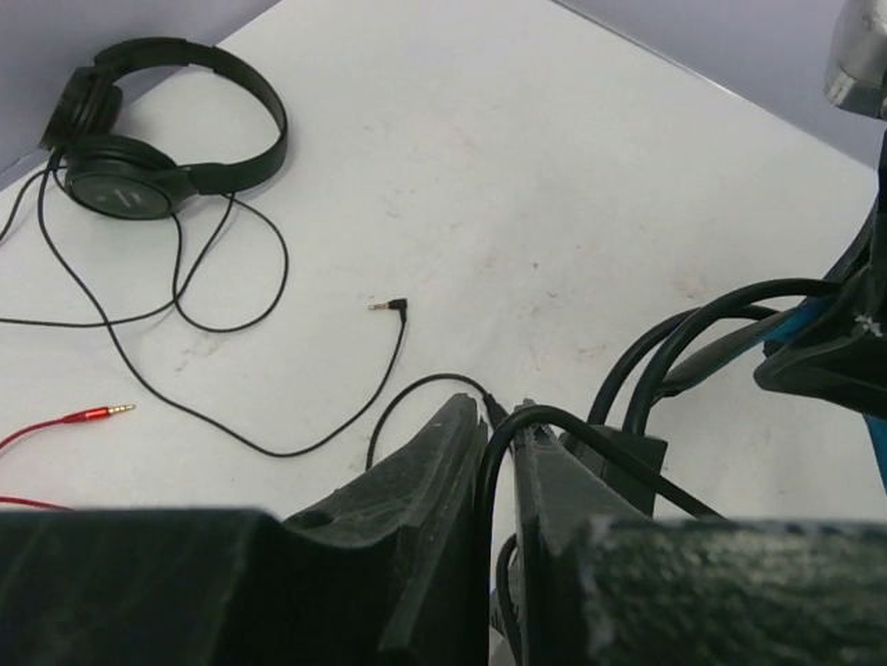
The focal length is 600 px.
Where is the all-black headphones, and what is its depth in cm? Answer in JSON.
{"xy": [128, 181], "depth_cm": 40.4}
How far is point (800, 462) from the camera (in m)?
0.444
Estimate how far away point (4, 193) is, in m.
0.443
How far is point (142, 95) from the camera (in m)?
0.504
